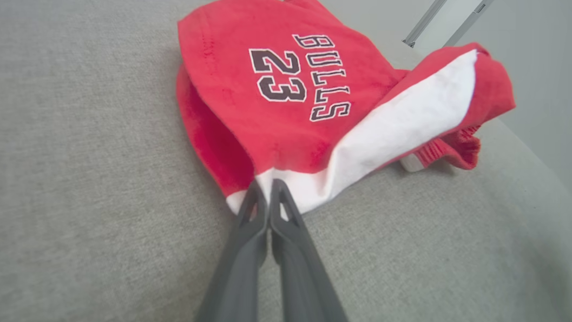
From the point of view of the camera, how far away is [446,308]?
13.8 centimetres

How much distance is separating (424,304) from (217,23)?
0.612 ft

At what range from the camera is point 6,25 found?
0.127m

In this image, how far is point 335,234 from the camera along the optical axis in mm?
135

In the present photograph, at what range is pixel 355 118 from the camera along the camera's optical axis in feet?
0.523

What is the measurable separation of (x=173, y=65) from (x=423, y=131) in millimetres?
153

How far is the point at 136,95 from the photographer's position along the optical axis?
0.134 meters

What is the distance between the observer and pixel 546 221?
263 mm

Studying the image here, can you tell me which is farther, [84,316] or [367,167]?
[367,167]

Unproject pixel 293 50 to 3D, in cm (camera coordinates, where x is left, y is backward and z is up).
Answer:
(-0.5, -15.8, 6.6)

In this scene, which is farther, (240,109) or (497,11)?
(497,11)

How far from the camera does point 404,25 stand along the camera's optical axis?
0.979m

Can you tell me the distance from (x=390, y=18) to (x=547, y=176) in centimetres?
75.7

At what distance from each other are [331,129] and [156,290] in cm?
11.4

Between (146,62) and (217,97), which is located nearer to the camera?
(217,97)

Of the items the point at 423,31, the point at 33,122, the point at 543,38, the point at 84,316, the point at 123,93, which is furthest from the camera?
the point at 423,31

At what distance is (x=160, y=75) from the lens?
0.152 metres

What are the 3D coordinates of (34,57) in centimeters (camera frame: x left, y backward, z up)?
(12.4, -12.0, 5.1)

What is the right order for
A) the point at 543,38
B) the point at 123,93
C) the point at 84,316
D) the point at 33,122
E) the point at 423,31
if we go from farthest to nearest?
the point at 423,31, the point at 543,38, the point at 123,93, the point at 33,122, the point at 84,316

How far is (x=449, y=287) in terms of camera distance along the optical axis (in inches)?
5.82

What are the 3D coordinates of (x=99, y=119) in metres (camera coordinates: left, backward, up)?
(0.085, -0.116, 0.019)

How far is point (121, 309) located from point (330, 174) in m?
0.099

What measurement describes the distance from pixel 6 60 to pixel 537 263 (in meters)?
0.369
